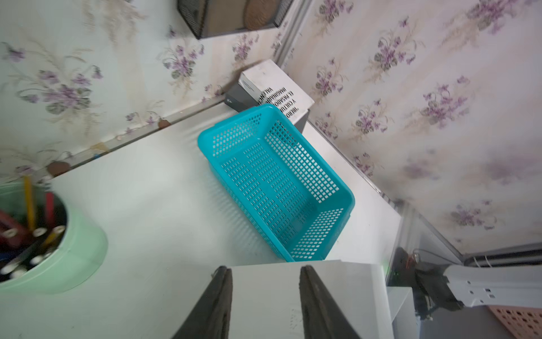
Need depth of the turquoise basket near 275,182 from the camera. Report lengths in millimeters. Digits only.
550
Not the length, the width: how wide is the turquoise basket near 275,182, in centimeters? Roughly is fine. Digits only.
36
